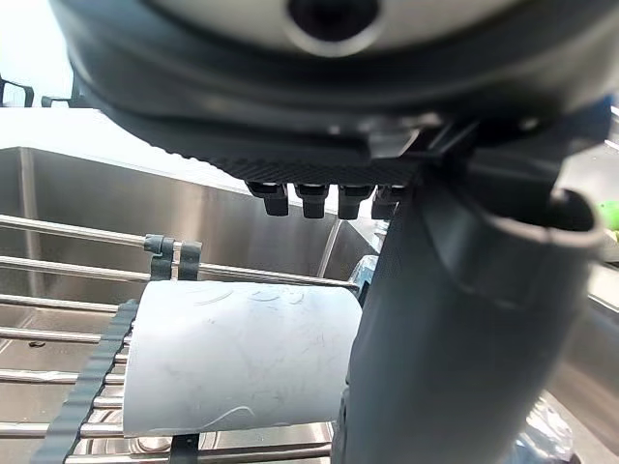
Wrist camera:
Q: How far does the pale grey cup @ (243, 359) lie from the point of view of this shot, in centimeters?
A: 14.2
Q: which is deeper pixel (296, 181) or pixel (179, 63)
A: pixel (296, 181)
Q: Pixel (69, 429) nearer to the lens than pixel (383, 432)? Answer yes or no.
A: No.
Q: Depth of pixel (64, 191) from the viewer, in centimeters?
A: 33.7
Q: If I drew a straight line from pixel (69, 428) to the pale grey cup @ (243, 359), how long would it be, in centimeters?
A: 7.3
Q: I'd like the distance from the camera to pixel (69, 428). Answer in centimeters.
A: 11.7
